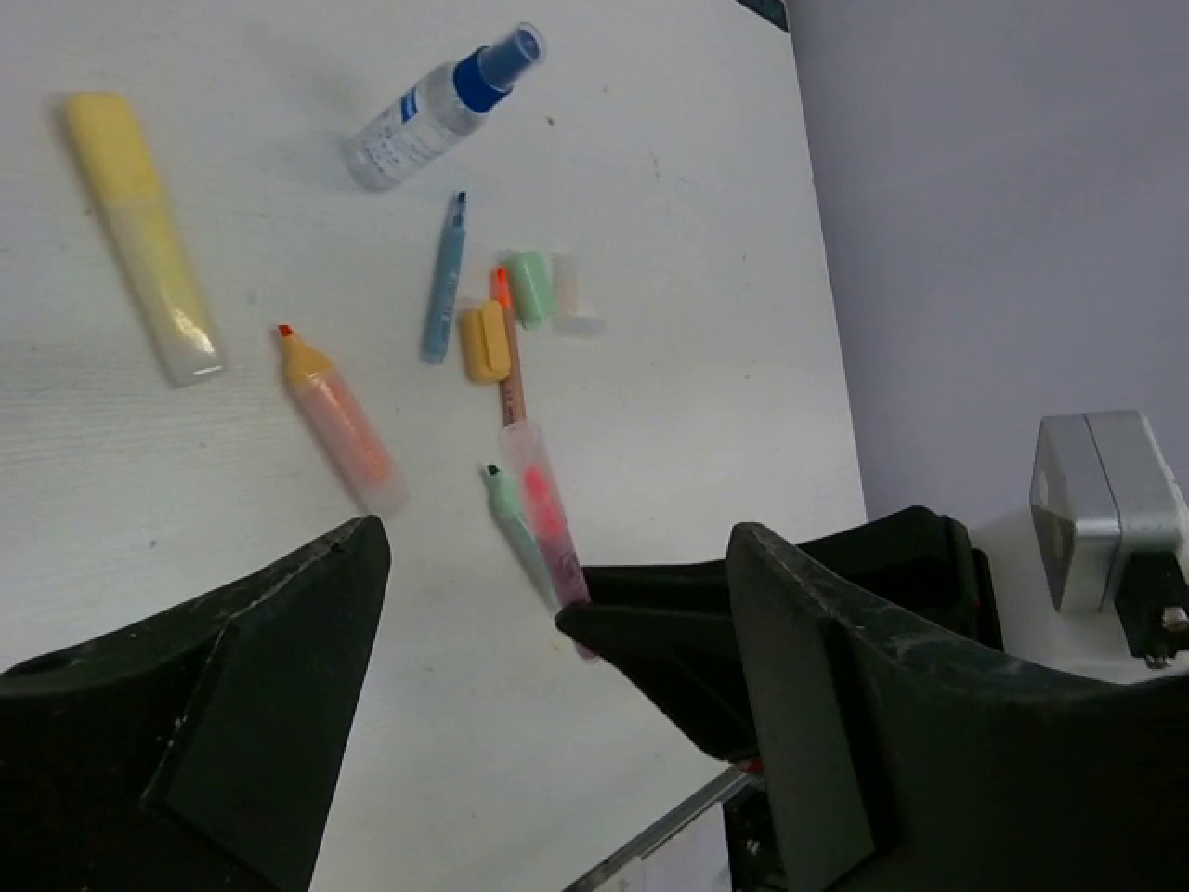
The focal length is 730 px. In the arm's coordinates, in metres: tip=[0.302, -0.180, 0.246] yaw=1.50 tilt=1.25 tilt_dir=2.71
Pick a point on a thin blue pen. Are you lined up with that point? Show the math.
Thin blue pen: pixel (439, 320)
Where the gripper would land if lowered straight down: (178, 572)
Offset right in the picture ≈ 0.112 m
Offset up in the picture ≈ 0.139 m
Picture right, in the arm's axes = (cos(yaw), sin(yaw)) = (cos(1.50), sin(1.50)) = (0.071, 0.997)
Picture up, in the arm's axes = (-sin(yaw), cos(yaw)) = (-0.997, 0.071)
Move = offset right × picture right + offset up × picture up = 0.112 × (0.071, 0.997) + 0.139 × (-0.997, 0.071) = (-0.131, 0.122) m
Goal = tip + move = (0.302, -0.180) + (-0.131, 0.122) = (0.171, -0.058) m
Length of the move = √((-0.131)² + 0.122²) = 0.179 m
Lined up (within 0.02 m)? 0.179 ≥ 0.02, so no
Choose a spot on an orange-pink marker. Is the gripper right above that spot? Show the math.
Orange-pink marker: pixel (327, 404)
Where the gripper would land if lowered straight down: (178, 572)
Offset right in the picture ≈ 0.052 m
Offset up in the picture ≈ 0.080 m
Picture right, in the arm's axes = (cos(yaw), sin(yaw)) = (cos(1.50), sin(1.50)) = (0.071, 0.997)
Picture up, in the arm's axes = (-sin(yaw), cos(yaw)) = (-0.997, 0.071)
Move = offset right × picture right + offset up × picture up = 0.052 × (0.071, 0.997) + 0.080 × (-0.997, 0.071) = (-0.076, 0.058) m
Goal = tip + move = (0.302, -0.180) + (-0.076, 0.058) = (0.226, -0.122) m
Length of the move = √((-0.076)² + 0.058²) = 0.096 m
Lined up (within 0.02 m)? 0.096 ≥ 0.02, so no
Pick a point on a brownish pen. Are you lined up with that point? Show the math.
Brownish pen: pixel (513, 385)
Where the gripper would land if lowered straight down: (178, 572)
Offset right in the picture ≈ 0.167 m
Offset up in the picture ≈ 0.115 m
Picture right, in the arm's axes = (cos(yaw), sin(yaw)) = (cos(1.50), sin(1.50)) = (0.071, 0.997)
Picture up, in the arm's axes = (-sin(yaw), cos(yaw)) = (-0.997, 0.071)
Move = offset right × picture right + offset up × picture up = 0.167 × (0.071, 0.997) + 0.115 × (-0.997, 0.071) = (-0.103, 0.175) m
Goal = tip + move = (0.302, -0.180) + (-0.103, 0.175) = (0.199, -0.005) m
Length of the move = √((-0.103)² + 0.175²) = 0.203 m
Lined up (within 0.02 m)? 0.203 ≥ 0.02, so no
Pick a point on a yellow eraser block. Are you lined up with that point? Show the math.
Yellow eraser block: pixel (480, 326)
Where the gripper would land if lowered straight down: (178, 572)
Offset right in the picture ≈ 0.135 m
Offset up in the picture ≈ 0.142 m
Picture right, in the arm's axes = (cos(yaw), sin(yaw)) = (cos(1.50), sin(1.50)) = (0.071, 0.997)
Picture up, in the arm's axes = (-sin(yaw), cos(yaw)) = (-0.997, 0.071)
Move = offset right × picture right + offset up × picture up = 0.135 × (0.071, 0.997) + 0.142 × (-0.997, 0.071) = (-0.132, 0.145) m
Goal = tip + move = (0.302, -0.180) + (-0.132, 0.145) = (0.170, -0.035) m
Length of the move = √((-0.132)² + 0.145²) = 0.196 m
Lined up (within 0.02 m)? 0.196 ≥ 0.02, so no
